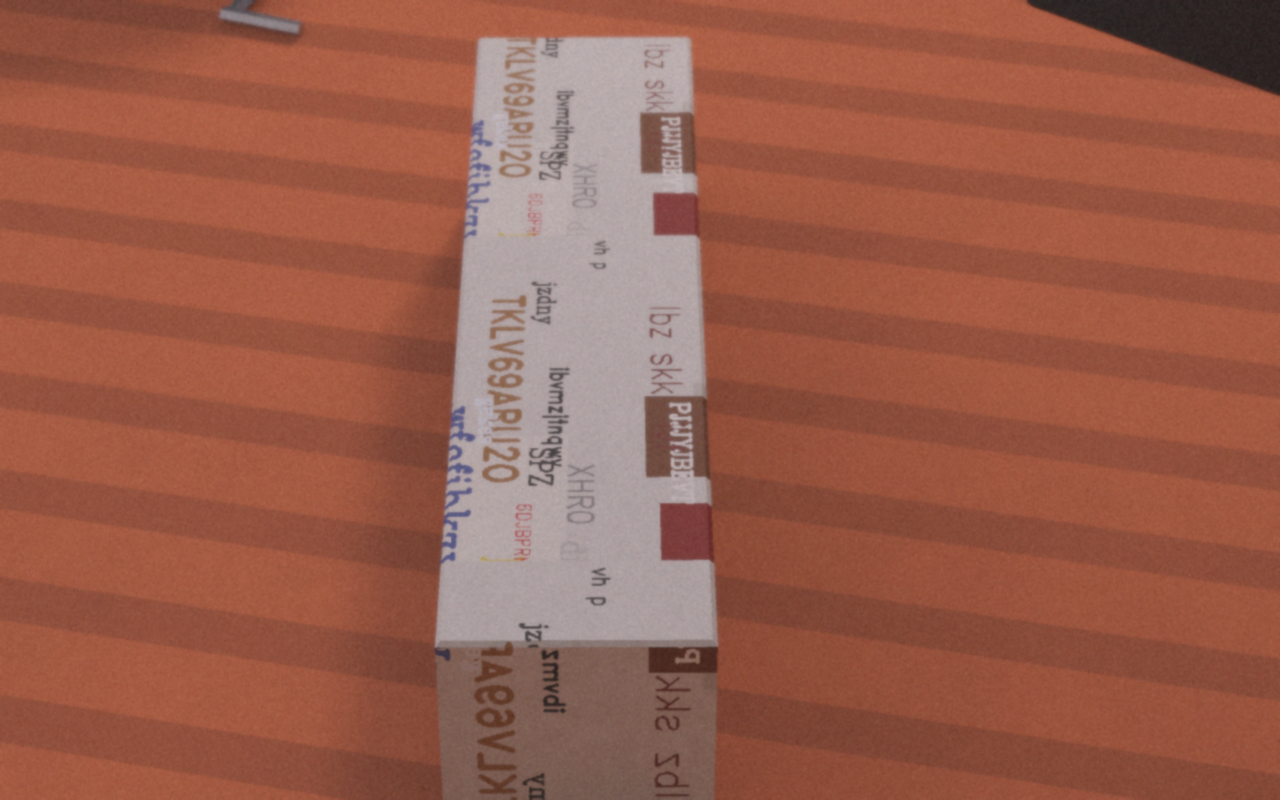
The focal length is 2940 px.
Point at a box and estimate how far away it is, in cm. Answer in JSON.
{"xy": [579, 437], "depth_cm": 50.9}
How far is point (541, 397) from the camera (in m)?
0.52
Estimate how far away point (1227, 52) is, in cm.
51.7
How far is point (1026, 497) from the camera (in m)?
0.56
